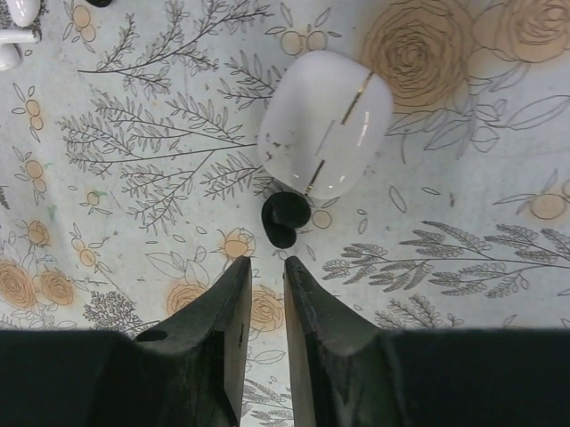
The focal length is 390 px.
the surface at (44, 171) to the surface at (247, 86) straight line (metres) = 0.137
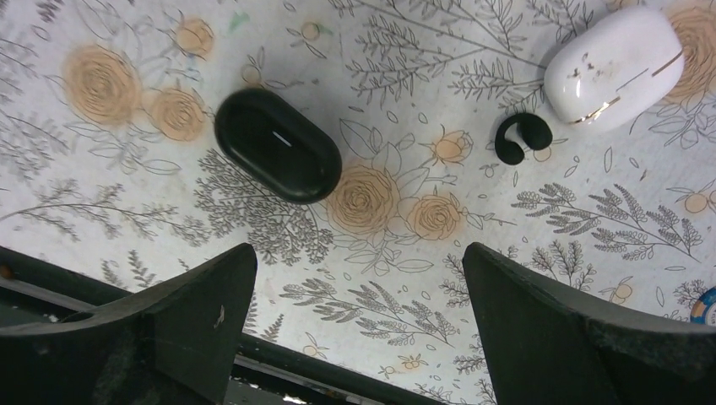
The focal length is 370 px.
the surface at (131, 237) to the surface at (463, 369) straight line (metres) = 0.218
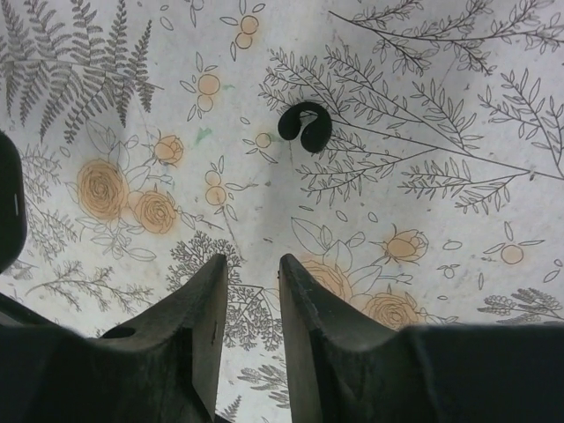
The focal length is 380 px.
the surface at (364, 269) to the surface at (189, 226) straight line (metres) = 0.103
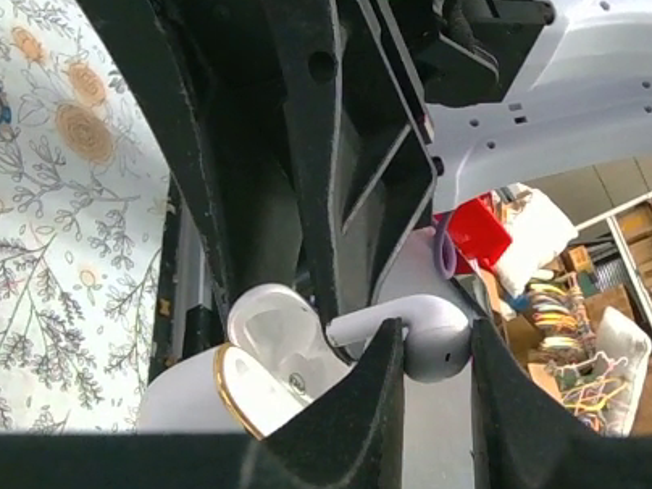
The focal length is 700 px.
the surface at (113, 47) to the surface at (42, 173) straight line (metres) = 0.201
